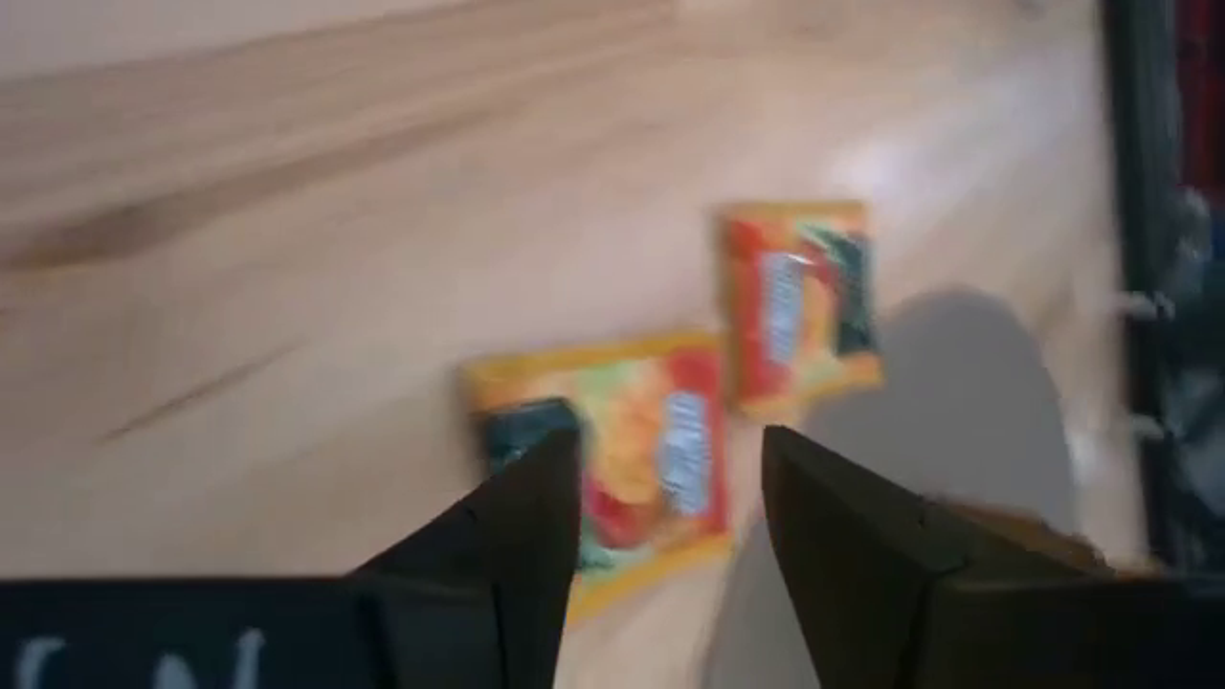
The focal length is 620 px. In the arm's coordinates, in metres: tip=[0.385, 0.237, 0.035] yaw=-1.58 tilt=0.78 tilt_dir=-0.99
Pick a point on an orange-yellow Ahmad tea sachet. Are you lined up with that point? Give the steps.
Orange-yellow Ahmad tea sachet: pixel (640, 391)
Spot straight below the gripper: (544, 441)
Error right in the picture ≈ 0.027 m
Error up in the picture ≈ 0.011 m
Picture right, in the arm's axes = (cos(yaw), sin(yaw)) = (cos(-1.58), sin(-1.58)) = (-0.009, -1.000)
Picture up, in the arm's axes = (-sin(yaw), cos(yaw)) = (1.000, -0.009)
Move = error right * picture right + error up * picture up = 0.027 * (-0.009, -1.000) + 0.011 * (1.000, -0.009) = (0.011, -0.027) m
New position = tip + move = (0.385, 0.237) + (0.011, -0.027) = (0.396, 0.210) m
Distance to move = sqrt(0.011^2 + (-0.027)^2) = 0.029 m
Lined up (within 0.02 m)? 0.029 >= 0.02, so no
